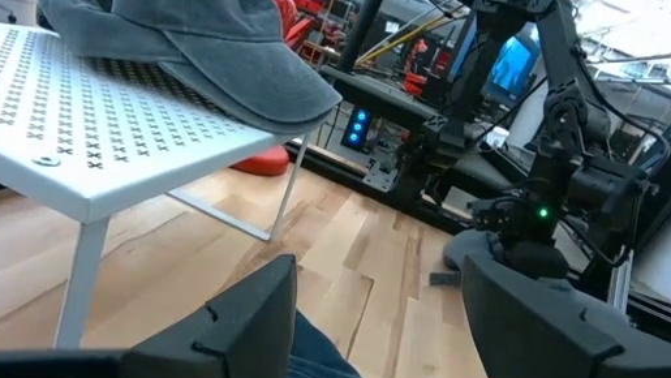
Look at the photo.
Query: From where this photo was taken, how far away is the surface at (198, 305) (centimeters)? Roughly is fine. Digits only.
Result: 38
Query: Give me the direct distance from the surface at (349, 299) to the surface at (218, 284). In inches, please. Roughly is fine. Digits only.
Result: 6
